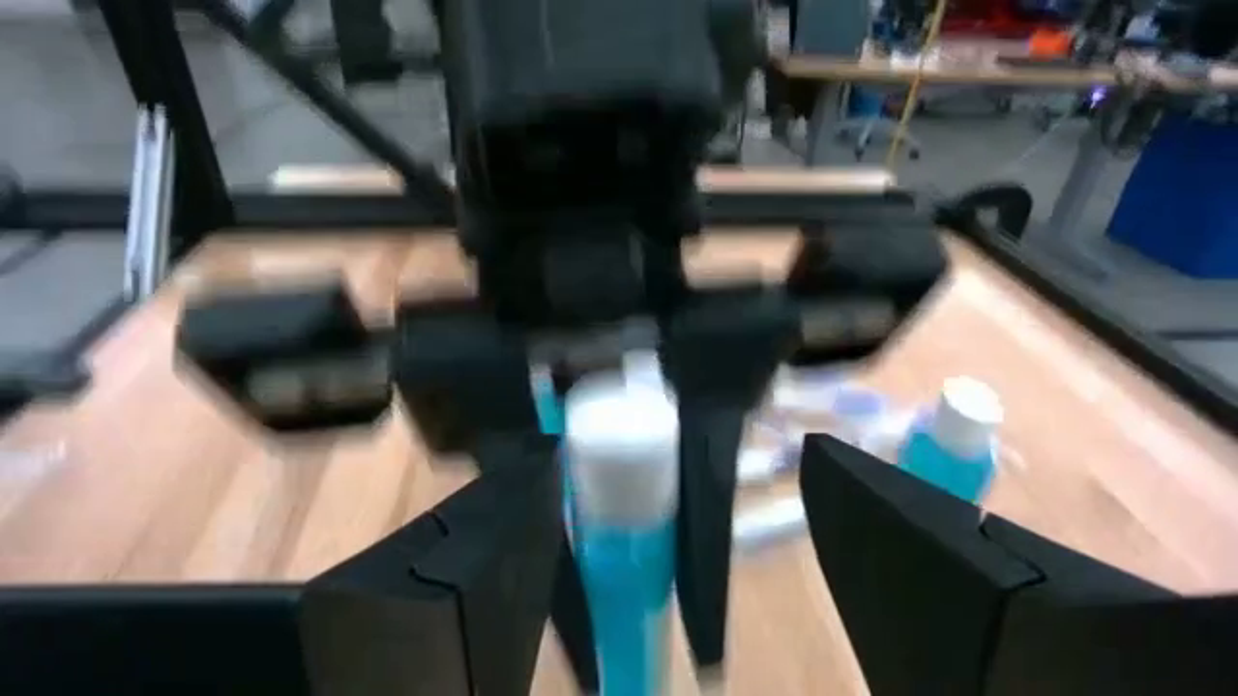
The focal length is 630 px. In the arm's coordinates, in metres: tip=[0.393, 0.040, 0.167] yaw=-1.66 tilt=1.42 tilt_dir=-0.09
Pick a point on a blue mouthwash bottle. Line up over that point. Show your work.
Blue mouthwash bottle: pixel (621, 408)
Going straight down, the gripper lands at: (672, 597)
Offset right in the image ≈ -0.011 m
Offset up in the image ≈ 0.010 m
Image right, in the arm's axes = (cos(yaw), sin(yaw)) = (cos(-1.66), sin(-1.66)) = (-0.089, -0.996)
Image up, in the arm's axes = (-sin(yaw), cos(yaw)) = (0.996, -0.089)
Move = offset right × image right + offset up × image up = -0.011 × (-0.089, -0.996) + 0.010 × (0.996, -0.089) = (0.011, 0.010) m
Goal = tip + move = (0.393, 0.040) + (0.011, 0.010) = (0.404, 0.050) m
Length of the move = √(0.011² + 0.010²) = 0.015 m
Lined up before moving (within 0.02 m)? 0.015 < 0.02, so yes
